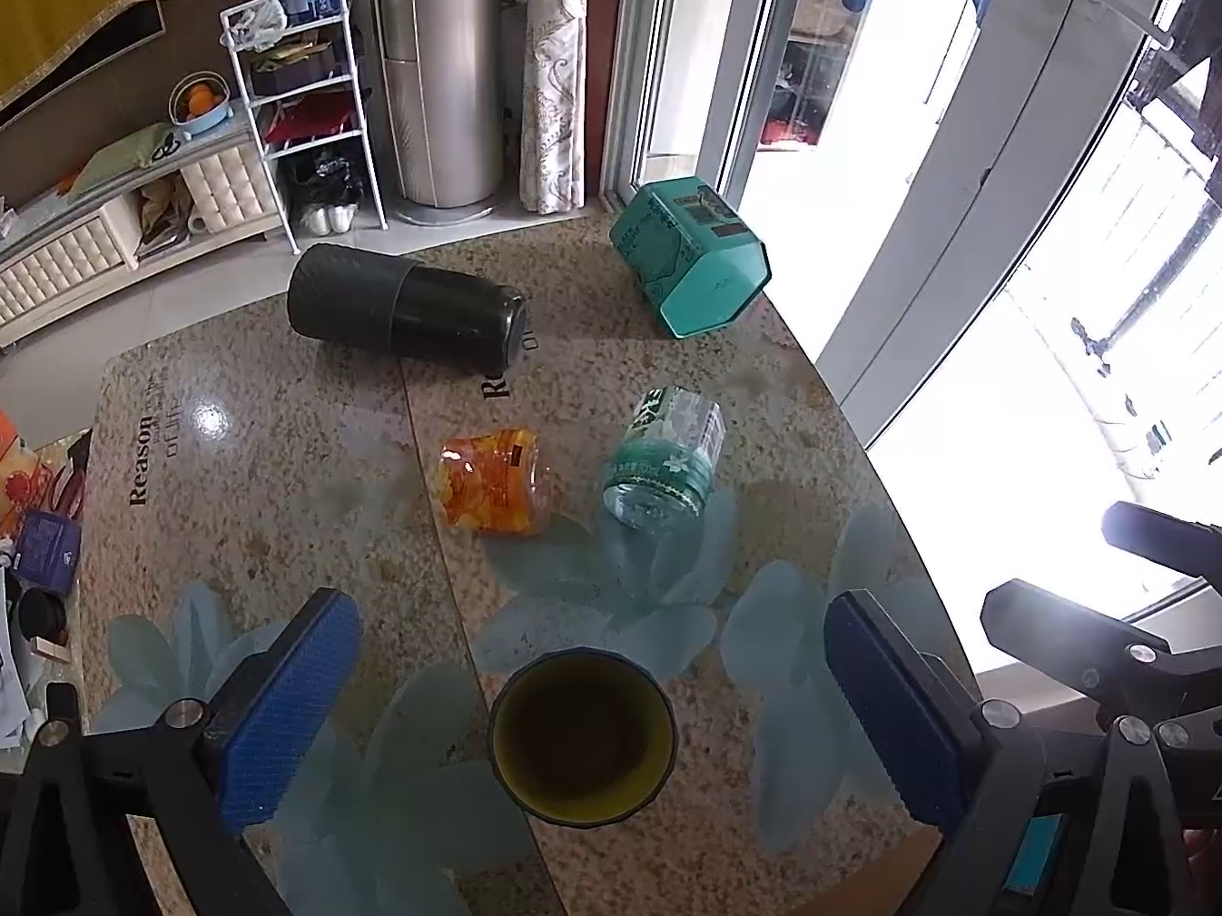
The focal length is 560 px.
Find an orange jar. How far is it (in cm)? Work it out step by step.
Position in the image: (492, 488)
Endpoints: (480, 436), (498, 535)
Span in the image = √((498 - 480)² + (535 - 436)²) = 101 px
Actual span ≈ 5.9 cm
Depth = focal length × actual span / span in the image = 560 × 5.9 / 101 = 32.7 cm
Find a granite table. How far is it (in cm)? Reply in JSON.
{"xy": [268, 487], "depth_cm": 35.8}
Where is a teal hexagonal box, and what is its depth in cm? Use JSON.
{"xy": [690, 257], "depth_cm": 37.7}
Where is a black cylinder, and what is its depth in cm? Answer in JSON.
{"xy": [404, 310], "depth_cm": 36.6}
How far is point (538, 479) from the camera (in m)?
0.343
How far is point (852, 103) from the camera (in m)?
1.543
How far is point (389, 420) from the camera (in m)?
0.395
